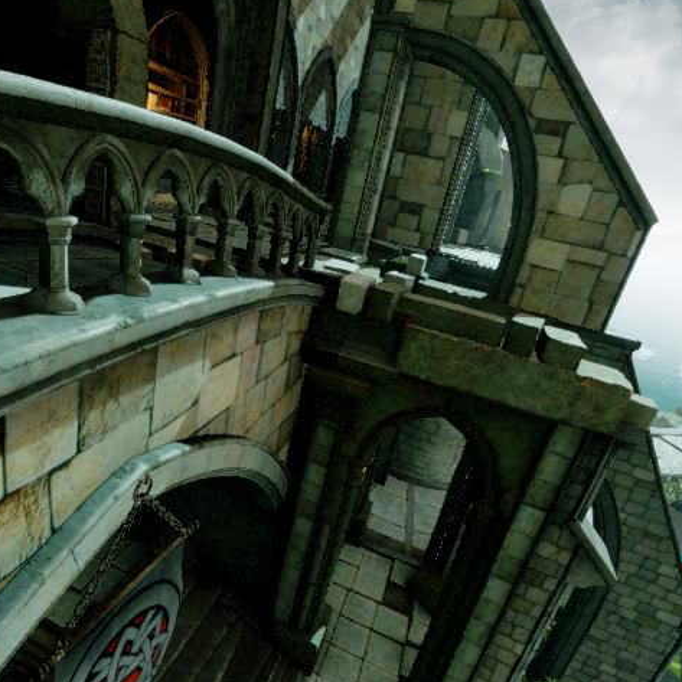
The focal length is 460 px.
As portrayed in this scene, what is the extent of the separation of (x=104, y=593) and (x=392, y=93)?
11.9 meters

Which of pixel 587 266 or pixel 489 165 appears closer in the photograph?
pixel 587 266

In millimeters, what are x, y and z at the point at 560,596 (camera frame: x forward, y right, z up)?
(7662, 3496, -4126)

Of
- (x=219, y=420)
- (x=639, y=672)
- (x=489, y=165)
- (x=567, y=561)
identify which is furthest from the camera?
(x=489, y=165)

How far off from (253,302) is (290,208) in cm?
174

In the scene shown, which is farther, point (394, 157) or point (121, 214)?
point (394, 157)

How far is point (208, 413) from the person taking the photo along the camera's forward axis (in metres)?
4.82

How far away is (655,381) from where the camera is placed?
276ft

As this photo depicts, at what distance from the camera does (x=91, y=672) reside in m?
3.93

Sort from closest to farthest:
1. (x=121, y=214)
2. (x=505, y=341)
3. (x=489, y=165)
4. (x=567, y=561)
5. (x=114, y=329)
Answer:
1. (x=114, y=329)
2. (x=121, y=214)
3. (x=505, y=341)
4. (x=567, y=561)
5. (x=489, y=165)

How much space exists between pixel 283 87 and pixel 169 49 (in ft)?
11.6

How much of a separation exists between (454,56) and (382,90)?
149cm

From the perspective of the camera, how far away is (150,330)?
3.11 meters

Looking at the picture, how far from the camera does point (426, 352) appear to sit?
272 inches

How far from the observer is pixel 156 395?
376 cm

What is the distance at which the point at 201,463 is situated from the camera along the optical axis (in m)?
4.73

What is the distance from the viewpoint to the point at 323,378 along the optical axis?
7.28 meters

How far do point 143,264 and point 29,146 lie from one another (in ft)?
12.9

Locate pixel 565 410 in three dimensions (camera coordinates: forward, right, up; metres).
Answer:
(6.58, 3.05, -0.96)

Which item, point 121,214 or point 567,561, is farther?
point 567,561

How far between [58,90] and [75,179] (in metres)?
0.53

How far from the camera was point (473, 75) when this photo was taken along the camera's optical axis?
956 cm

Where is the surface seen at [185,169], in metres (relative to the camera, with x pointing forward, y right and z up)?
(3.63, -1.26, 1.37)
